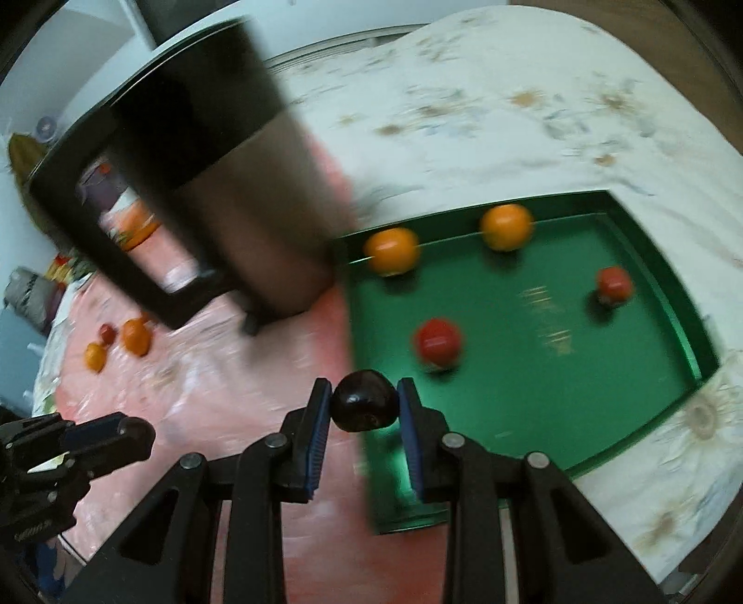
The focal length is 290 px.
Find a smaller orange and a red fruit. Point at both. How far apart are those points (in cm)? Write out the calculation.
Smaller orange: at (135, 334), depth ≈ 25.1 cm
Red fruit: at (437, 340), depth ≈ 16.8 cm
Offset in the image plane ≈ 30.7 cm
Depth offset = 25.1 − 16.8 = 8.3 cm
Total distance = √(offset in the image plane² + depth offset²) = √(30.7² + 8.3²) = 31.8 cm
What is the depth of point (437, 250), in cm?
24.3
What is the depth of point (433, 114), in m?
0.380
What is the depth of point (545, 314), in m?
0.187
